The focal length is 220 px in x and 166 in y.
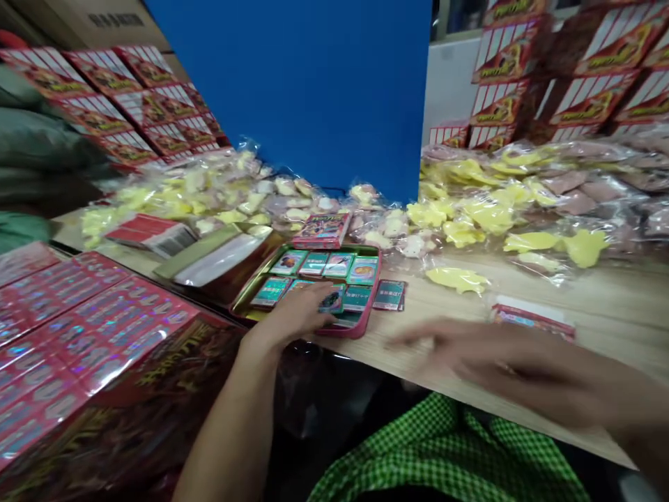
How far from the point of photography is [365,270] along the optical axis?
46.3cm

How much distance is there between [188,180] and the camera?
73.0 cm

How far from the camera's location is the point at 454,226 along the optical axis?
1.586 ft

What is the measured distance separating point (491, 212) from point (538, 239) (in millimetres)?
135

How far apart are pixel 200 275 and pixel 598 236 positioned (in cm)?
88.7

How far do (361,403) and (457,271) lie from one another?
1.332 ft

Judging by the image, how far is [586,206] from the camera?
0.405 meters

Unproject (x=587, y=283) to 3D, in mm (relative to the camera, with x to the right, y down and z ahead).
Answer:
(498, 86, 364)

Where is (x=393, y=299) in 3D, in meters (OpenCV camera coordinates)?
(0.119, 0.128, 0.421)

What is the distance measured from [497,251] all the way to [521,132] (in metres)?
0.939

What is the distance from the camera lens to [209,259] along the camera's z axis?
0.618 metres

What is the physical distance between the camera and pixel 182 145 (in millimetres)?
1391

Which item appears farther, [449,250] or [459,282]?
[449,250]

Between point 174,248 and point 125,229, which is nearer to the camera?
point 174,248

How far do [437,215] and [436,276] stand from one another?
8.61 inches

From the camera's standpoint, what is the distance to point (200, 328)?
27.2 centimetres

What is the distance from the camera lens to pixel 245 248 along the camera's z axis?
2.099 ft

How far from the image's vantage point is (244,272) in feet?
1.772

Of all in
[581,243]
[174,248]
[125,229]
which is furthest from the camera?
[125,229]

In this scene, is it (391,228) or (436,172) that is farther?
(436,172)

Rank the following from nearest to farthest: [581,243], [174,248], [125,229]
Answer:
1. [581,243]
2. [174,248]
3. [125,229]

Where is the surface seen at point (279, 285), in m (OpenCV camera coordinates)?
(-0.115, 0.099, 0.500)

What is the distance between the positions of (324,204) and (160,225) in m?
0.423
